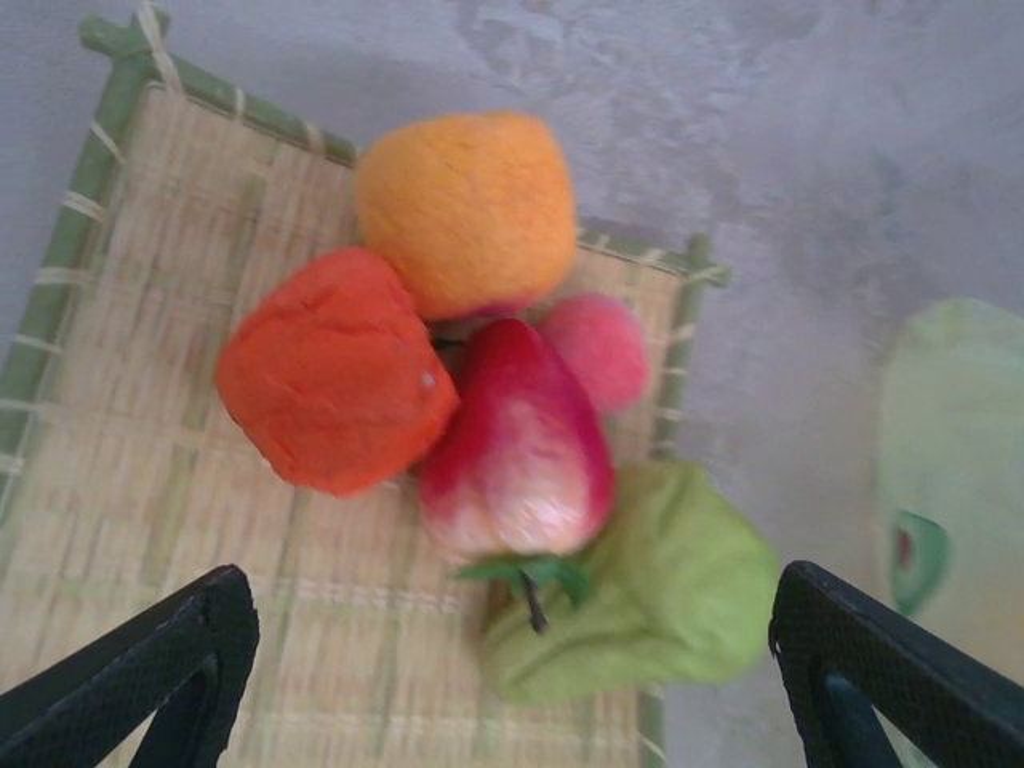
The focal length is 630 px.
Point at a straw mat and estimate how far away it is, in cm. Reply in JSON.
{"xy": [130, 482], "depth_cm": 16.7}
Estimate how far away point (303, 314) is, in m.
0.14
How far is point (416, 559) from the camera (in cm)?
19.9
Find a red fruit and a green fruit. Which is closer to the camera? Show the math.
Red fruit: pixel (338, 376), depth ~ 14.2 cm
Green fruit: pixel (640, 584), depth ~ 16.7 cm
Depths: 14.2 < 16.7
Closer: red fruit
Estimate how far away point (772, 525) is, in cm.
27.3
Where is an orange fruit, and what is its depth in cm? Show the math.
Position in the image: (466, 210)
Edge pixels: (359, 229), (572, 199)
Size in the image = sqrt((572 - 359)**2 + (229 - 199)**2) = 215 px
Actual size ~ 6.0 cm
Depth = focal length * actual size / size in the image = 630 * 6.0 / 215 = 17.6 cm
